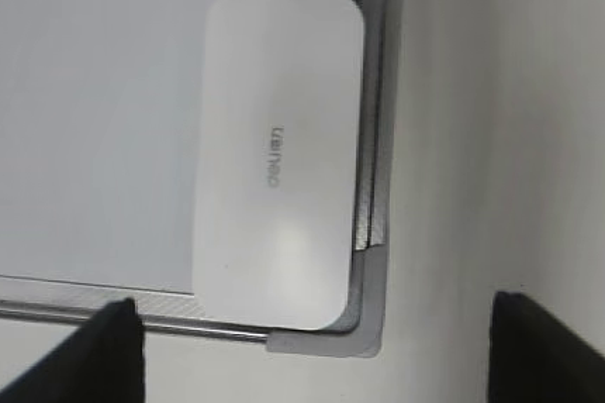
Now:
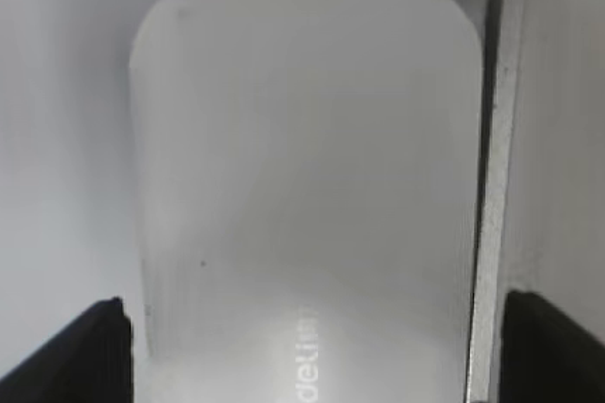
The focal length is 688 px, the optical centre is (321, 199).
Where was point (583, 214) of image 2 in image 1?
[452, 151]
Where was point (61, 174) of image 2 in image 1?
[163, 95]
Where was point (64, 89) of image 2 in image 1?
[173, 50]
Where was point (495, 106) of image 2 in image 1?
[398, 77]
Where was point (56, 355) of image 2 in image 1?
on the gripper
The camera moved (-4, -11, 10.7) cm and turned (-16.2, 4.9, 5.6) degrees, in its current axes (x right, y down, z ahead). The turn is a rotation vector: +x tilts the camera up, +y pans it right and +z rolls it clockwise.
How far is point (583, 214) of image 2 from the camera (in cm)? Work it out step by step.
Match in image 1: (452, 151)
Lens distortion: small
With the camera's turn undone = (452, 151) rotated by (16.2, -4.9, -5.6) degrees = (383, -63)
Disparity in y = -63 - 214 = -277 px
Pixels from centre = -63 - 199 = -262 px
Depth = (focal length * move down - pixels from centre * move ahead) / disparity = (688 * (-11) - (-262) * 10.7) / (-277) = (-7568 - (-2803.4)) / (-277) = -4764.6 / (-277) = 17.2 cm
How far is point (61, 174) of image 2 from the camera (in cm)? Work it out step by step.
Match in image 1: (163, 95)
Lens distortion: small
With the camera's turn undone = (163, 95) rotated by (16.2, -4.9, -5.6) degrees = (62, -103)
Disparity in y = -103 - 174 = -277 px
Pixels from centre = -103 - 199 = -302 px
Depth = (focal length * move down - pixels from centre * move ahead) / disparity = (688 * (-11) - (-302) * 10.7) / (-277) = (-7568 - (-3231.4)) / (-277) = -4336.6 / (-277) = 15.7 cm
